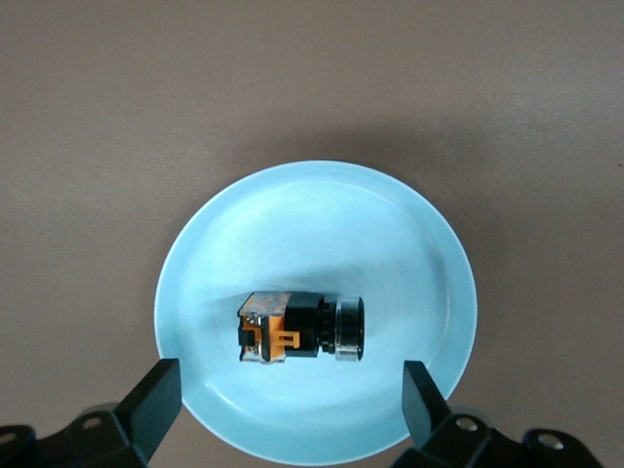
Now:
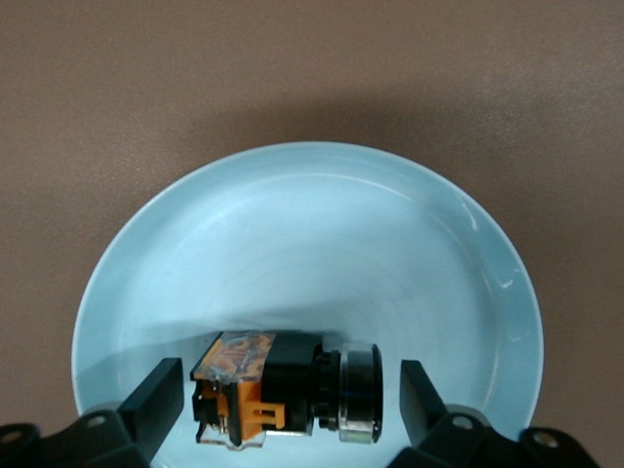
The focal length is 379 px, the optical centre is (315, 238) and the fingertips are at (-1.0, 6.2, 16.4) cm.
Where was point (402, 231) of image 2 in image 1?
[381, 222]
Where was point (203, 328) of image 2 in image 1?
[240, 289]
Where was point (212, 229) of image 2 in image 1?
[248, 219]
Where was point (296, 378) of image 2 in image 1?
[306, 316]
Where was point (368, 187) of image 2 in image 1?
[357, 191]
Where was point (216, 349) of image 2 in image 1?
[252, 300]
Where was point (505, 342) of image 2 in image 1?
[453, 302]
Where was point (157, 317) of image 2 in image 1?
[209, 281]
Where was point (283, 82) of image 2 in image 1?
[298, 119]
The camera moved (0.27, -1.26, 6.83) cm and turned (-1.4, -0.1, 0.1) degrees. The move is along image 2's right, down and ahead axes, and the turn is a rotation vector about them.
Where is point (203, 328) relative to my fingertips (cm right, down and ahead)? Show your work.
Match in image 1: (240, 289)
Lens distortion: small
Without the rotation = (240, 289) rotated by (1.4, 0.1, -0.1) degrees = (241, 280)
Disparity in y = 280 − 328 = -48 px
Pixels from centre = 280 − 238 = 42 px
Depth = (focal length × move down − pixels from centre × move ahead) / disparity = (379 × (-1.26) − 42 × 6.83) / (-48) = (-477.54 − 286.86) / (-48) = -764.4 / (-48) = 15.9 cm
Right of the camera = (x − centre x) × depth / focal length = (203 − 315) × 15.9 / 379 = -4.7 cm
Down from the camera = (y − centre y) × depth / focal length = (328 − 238) × 15.9 / 379 = 3.8 cm
From the fingertips = (right, down, depth) − fingertips = (-4.7, 3.8, 15.9) − (-1.0, 6.2, 16.4) = (-3.7, -2.4, -0.5) cm
Between the fingers? no
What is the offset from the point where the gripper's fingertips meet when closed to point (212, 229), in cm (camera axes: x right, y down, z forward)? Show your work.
Match in image 1: (248, 219)
Lens distortion: small
Without the rotation = (248, 219) rotated by (1.4, 0.1, -0.1) degrees = (249, 210)
Disparity in x = 249 − 212 = 37 px
Pixels from centre = 249 − 315 = -66 px
Depth = (focal length × move right − pixels from centre × move ahead) / disparity = (379 × 0.27 − (-66) × 6.83) / 37 = (102.33 − (-450.78)) / 37 = 553.11 / 37 = 14.9 cm
Right of the camera = (x − centre x) × depth / focal length = (212 − 315) × 14.9 / 379 = -4.0 cm
Down from the camera = (y − centre y) × depth / focal length = (229 − 238) × 14.9 / 379 = -0.4 cm
From the fingertips = (right, down, depth) − fingertips = (-4.0, -0.4, 14.9) − (-1.0, 6.2, 16.4) = (-3.0, -6.6, -1.5) cm
Between the fingers? no
